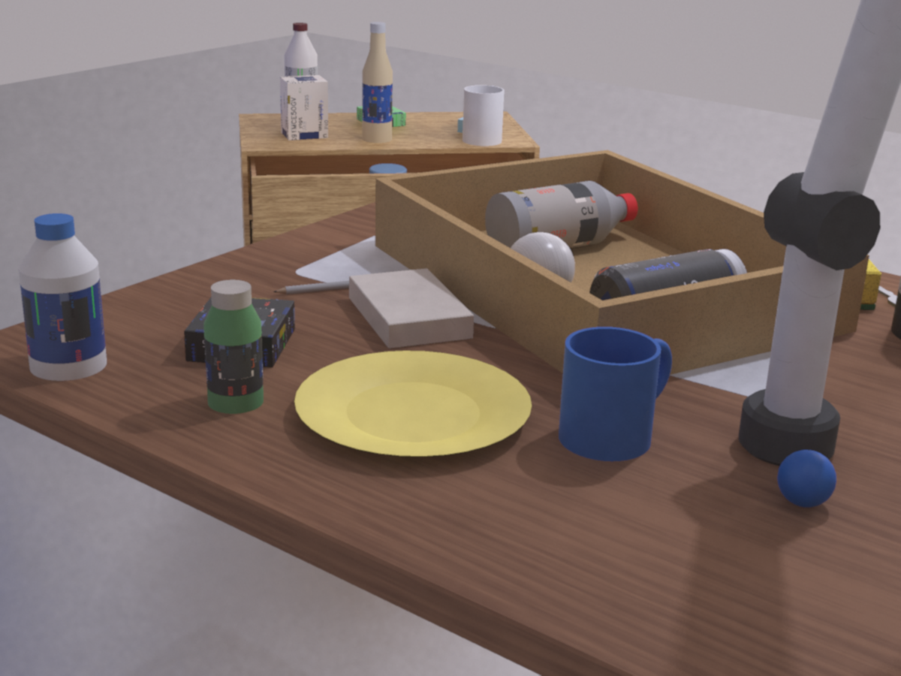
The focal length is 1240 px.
For this image, is the plate at pixel <413, 403> less than 40 cm away from the camera?
=> No
I need to know: is point <197, 351> nearer the camera than the bottle at pixel <558, 213> is?
=> Yes
How far off is the box at pixel <410, 308> from whoever took this picture? Reply in plain English.
=> It's 110.4 cm away.
How far apart, point to point, are the box at pixel <410, 308> and the plate at pixel <413, 403>? Reply in plain English.
=> About 15.3 cm apart.
Camera distance of point <308, 274>? Reply in plain English.
=> Estimated at 124.1 cm.
Judging by depth only, is point <366, 610> nearer to the viewer than point <714, 228>?
=> No
What's the z-distance of point <595, 291> from the camera? Reply in plain English.
=> Depth: 110.8 cm.
Is point <537, 226> out past 64 cm from the camera?
=> Yes
